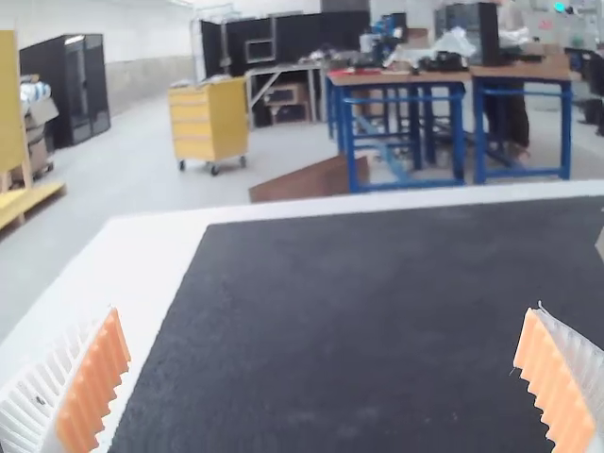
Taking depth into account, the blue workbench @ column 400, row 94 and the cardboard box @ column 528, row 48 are 99.5 cm apart.
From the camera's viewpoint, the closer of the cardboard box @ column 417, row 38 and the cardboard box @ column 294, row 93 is the cardboard box @ column 417, row 38.
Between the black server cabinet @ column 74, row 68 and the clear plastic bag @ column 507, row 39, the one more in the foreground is the clear plastic bag.
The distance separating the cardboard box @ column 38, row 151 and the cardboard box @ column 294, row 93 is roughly 348.5 cm.
